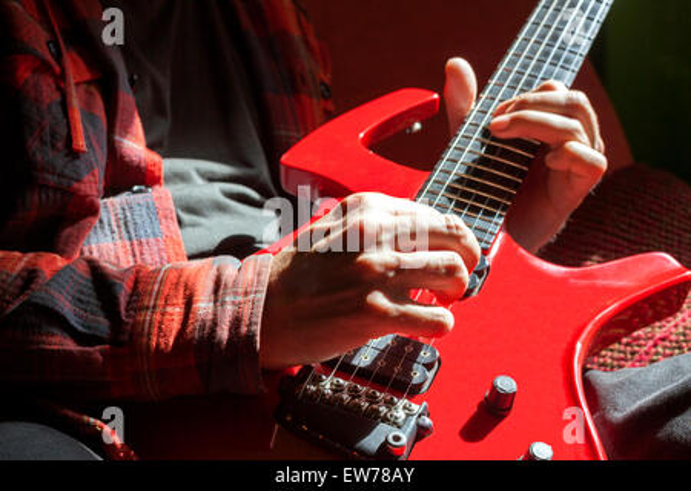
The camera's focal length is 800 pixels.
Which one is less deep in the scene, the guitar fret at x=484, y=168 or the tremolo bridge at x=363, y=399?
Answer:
the tremolo bridge
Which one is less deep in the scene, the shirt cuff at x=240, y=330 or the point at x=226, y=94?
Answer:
the shirt cuff at x=240, y=330
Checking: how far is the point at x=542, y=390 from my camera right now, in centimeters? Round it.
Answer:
46 cm
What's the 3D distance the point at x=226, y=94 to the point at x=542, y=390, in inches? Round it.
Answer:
15 in
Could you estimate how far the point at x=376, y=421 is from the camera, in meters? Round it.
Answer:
0.43 m
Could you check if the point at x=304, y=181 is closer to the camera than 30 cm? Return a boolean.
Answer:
false
